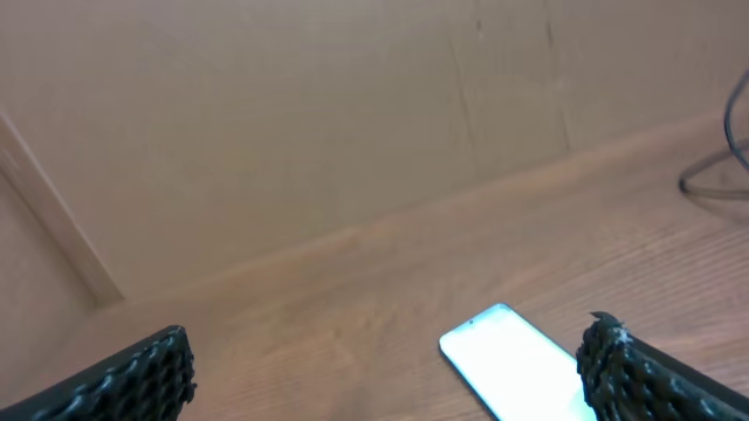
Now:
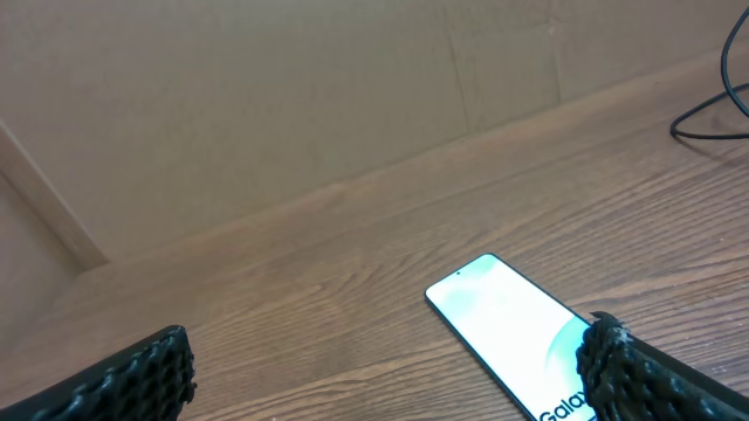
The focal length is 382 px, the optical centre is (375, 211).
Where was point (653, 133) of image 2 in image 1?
[662, 188]
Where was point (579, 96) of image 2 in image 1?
[589, 147]
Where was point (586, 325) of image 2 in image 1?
hidden
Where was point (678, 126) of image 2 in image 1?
[687, 182]
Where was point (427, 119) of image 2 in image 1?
[440, 167]
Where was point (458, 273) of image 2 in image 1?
[470, 322]
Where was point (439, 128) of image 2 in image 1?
[452, 175]
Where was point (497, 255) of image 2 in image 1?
[510, 305]
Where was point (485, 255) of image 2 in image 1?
[497, 305]
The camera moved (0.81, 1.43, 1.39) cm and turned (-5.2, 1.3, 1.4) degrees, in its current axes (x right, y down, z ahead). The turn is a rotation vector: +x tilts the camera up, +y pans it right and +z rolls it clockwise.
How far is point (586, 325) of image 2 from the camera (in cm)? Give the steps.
Same point in image 1: hidden, so can't triangulate
Estimated depth ≈ 25.8 cm
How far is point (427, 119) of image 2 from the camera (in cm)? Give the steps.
Same point in image 1: (440, 167)
Lens distortion: small
Corrected for the turn = (440, 167) rotated by (5.2, -1.3, -1.4) degrees = (430, 130)
Parallax in y = 130 − 119 = 11 px
Pixels from centre = 130 − 211 = -81 px
Depth = (focal length × move down − pixels from centre × move ahead) ÷ parallax = (382 × 1.43 − (-81) × 1.39) ÷ 11 = (546.26 − (-112.59)) ÷ 11 = 658.85 ÷ 11 = 59.9 cm
